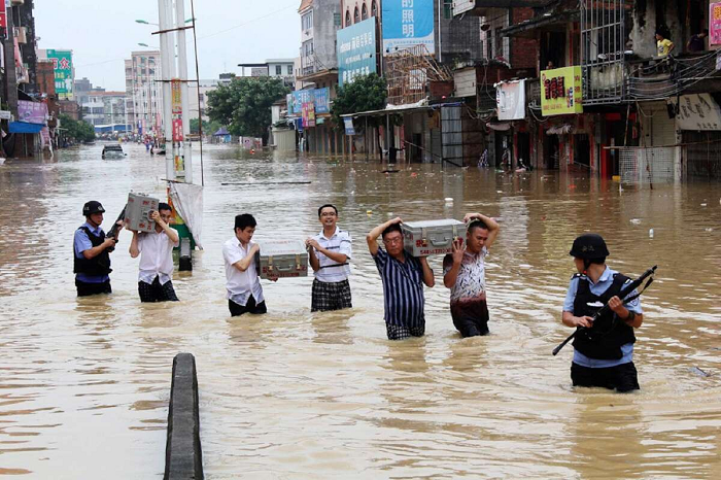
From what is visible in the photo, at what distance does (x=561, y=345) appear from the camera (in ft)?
22.2

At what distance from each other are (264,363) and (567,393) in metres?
2.49

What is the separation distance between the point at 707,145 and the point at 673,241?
1505 cm

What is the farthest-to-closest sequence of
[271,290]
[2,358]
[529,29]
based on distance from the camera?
[529,29]
[271,290]
[2,358]

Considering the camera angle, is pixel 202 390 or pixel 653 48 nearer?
pixel 202 390

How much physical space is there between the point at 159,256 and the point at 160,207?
19.8 inches

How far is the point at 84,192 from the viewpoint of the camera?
33969mm

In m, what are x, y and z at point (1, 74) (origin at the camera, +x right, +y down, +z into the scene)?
(-25.66, -11.82, 76.56)

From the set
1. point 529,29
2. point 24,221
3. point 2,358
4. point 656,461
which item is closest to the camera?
point 656,461

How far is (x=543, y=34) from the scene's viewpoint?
41469mm

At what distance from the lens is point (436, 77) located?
5341cm

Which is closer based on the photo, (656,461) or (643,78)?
(656,461)

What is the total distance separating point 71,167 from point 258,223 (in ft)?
134

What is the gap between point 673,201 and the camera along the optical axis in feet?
76.9

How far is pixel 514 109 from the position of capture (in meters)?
41.8

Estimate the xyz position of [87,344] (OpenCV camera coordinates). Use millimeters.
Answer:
(-2367, 905, 9273)

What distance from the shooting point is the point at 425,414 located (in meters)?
6.70

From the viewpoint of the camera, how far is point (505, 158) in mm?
46375

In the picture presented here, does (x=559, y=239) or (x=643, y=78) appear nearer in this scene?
(x=559, y=239)

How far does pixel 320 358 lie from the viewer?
8.52 m

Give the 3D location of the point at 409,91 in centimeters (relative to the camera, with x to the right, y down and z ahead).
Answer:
(269, -818, 5884)

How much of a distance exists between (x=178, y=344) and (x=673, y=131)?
25.9 metres

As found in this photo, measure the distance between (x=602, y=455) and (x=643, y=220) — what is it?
14.0 metres
